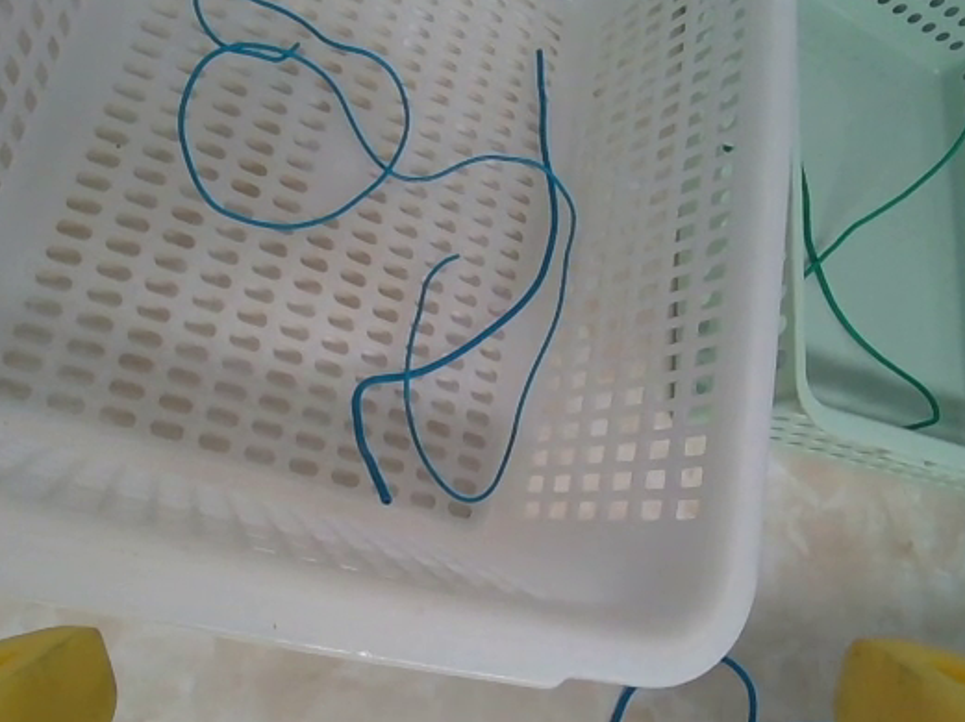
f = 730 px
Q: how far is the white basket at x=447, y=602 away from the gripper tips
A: Roughly 79 millimetres
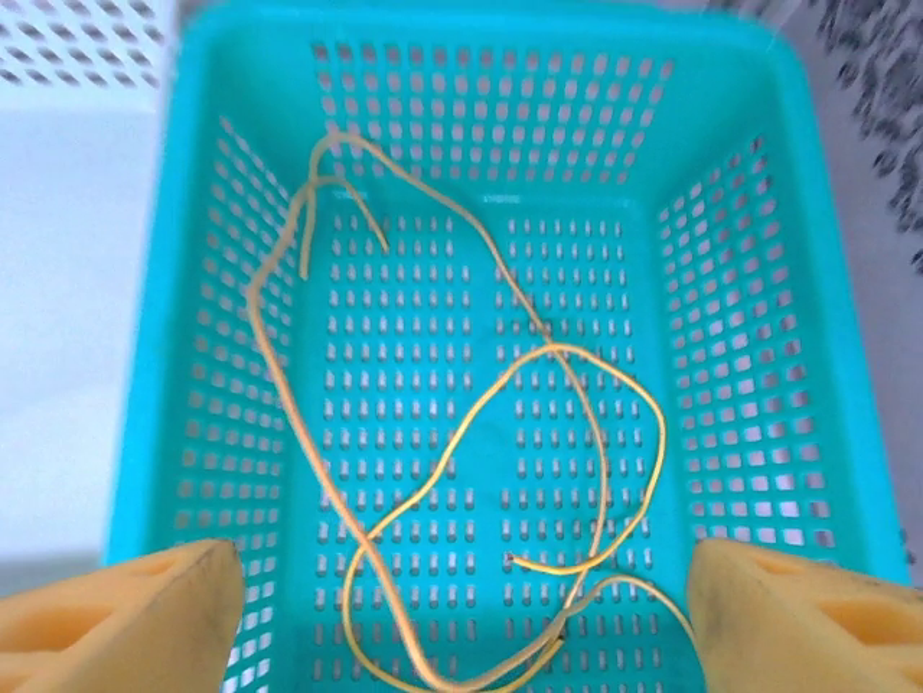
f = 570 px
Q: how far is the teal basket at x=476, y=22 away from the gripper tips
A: Roughly 228 millimetres
